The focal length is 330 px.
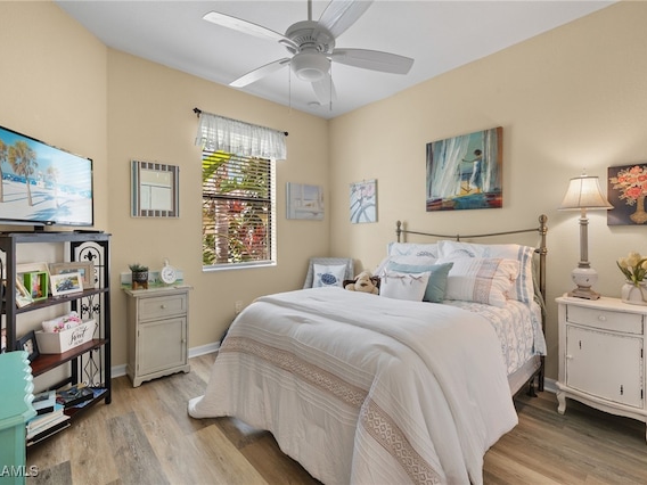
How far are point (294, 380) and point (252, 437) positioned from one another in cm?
60

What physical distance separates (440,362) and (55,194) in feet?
8.19

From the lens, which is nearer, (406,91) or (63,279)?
(63,279)

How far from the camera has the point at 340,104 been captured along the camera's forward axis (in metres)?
4.06

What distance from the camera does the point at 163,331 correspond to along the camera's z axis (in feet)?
9.34

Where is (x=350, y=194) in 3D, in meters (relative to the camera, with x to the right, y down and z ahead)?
(0.35, -0.64, 4.31)

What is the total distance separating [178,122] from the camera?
128 inches

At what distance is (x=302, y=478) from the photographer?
1.67 metres

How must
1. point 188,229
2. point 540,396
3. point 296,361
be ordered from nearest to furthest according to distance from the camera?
point 296,361 < point 540,396 < point 188,229

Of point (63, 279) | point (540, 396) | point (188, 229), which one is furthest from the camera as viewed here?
point (188, 229)

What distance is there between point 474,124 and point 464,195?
0.66 m

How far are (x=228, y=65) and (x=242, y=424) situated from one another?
3.06m

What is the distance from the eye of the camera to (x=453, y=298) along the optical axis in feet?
8.11

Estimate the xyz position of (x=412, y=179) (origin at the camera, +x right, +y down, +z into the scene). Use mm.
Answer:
(987, -698, 3604)

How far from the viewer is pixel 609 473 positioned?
5.58 ft

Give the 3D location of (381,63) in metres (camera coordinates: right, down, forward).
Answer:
(0.36, -1.11, 2.03)

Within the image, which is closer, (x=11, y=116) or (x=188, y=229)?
(x=11, y=116)

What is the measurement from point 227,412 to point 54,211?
171cm

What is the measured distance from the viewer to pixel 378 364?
55.7 inches

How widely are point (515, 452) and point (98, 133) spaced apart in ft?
12.4

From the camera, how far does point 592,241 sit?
243cm

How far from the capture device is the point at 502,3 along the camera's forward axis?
7.56 ft

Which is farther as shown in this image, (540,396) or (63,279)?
(540,396)
